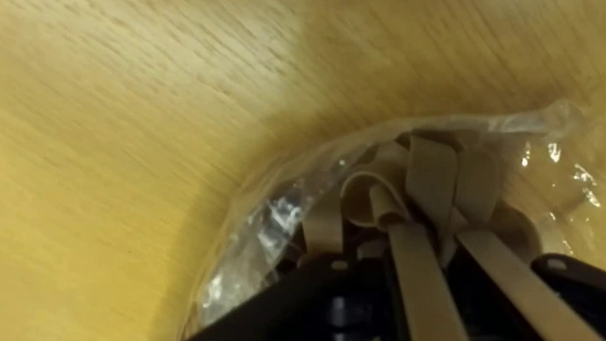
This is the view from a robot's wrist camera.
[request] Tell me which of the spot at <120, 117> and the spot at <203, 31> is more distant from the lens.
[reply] The spot at <120, 117>.
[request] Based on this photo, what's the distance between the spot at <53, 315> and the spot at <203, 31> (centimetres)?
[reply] 22.0 cm.
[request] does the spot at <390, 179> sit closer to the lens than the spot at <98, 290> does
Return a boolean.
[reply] True
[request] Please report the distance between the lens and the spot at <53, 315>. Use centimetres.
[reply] 28.6 cm.
